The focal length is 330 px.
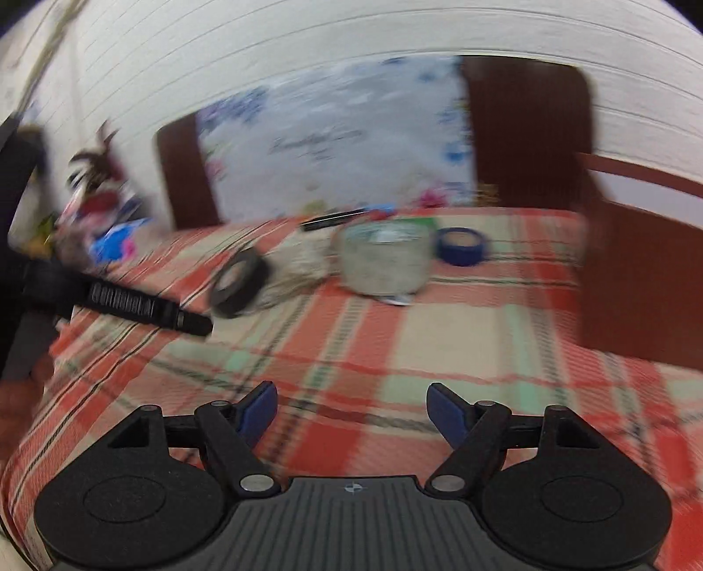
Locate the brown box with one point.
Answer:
[641,272]

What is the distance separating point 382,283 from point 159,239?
54.5cm

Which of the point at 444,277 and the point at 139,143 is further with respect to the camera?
the point at 139,143

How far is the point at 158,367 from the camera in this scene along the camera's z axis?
0.796ft

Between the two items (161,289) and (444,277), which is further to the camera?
(161,289)

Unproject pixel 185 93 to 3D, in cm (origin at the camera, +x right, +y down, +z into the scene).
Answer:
(-35.1, -44.2, 48.5)

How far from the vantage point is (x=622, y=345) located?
15.5 centimetres

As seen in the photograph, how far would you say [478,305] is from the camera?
252mm

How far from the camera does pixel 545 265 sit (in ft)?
0.92

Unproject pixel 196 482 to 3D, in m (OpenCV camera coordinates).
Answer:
(-0.032, 0.034, 0.052)

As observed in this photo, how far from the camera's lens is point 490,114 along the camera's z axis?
0.37 m

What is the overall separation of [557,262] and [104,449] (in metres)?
0.36

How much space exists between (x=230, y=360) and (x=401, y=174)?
1.215 feet

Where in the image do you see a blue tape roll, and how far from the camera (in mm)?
(462,245), 308 mm

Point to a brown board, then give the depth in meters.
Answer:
(527, 128), 0.360 meters

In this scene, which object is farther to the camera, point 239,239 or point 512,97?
point 239,239

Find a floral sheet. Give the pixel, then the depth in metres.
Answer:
(330, 136), 0.457 metres

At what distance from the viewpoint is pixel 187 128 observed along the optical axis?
51.1cm

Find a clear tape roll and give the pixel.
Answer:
[382, 259]

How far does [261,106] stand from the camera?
17.88 inches

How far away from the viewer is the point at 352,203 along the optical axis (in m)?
0.51

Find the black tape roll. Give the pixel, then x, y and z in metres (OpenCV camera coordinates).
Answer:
(239, 283), at (-0.108, -0.024, 0.287)

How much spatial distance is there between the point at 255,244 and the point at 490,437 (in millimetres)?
415
